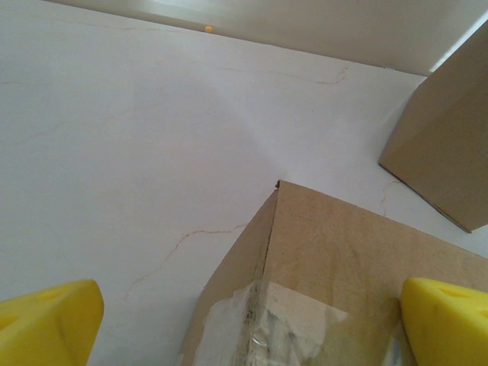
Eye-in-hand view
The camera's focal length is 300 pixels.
- How far would my fingertips travel in a straight line to get to the box seen at [436, 150] (centimetres)? Just the number.
= 30.2
